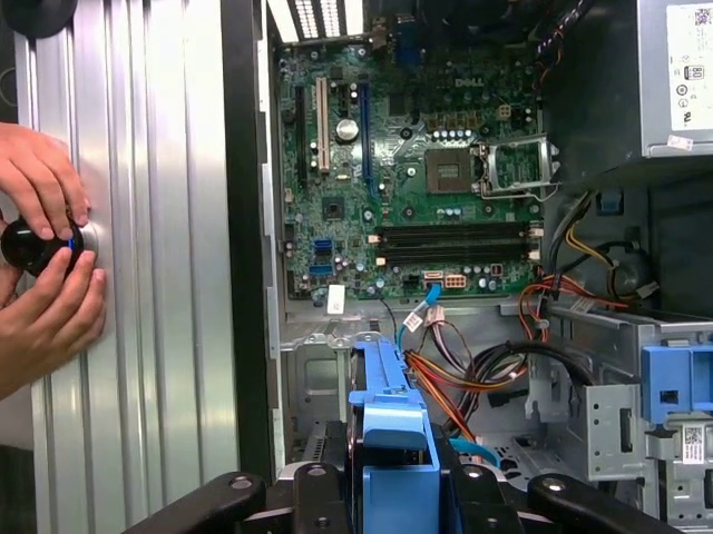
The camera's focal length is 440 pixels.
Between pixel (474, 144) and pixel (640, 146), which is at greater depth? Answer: Pixel (474, 144)
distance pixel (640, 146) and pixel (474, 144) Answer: 6.3 inches
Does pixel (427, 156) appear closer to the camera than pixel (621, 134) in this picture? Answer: No
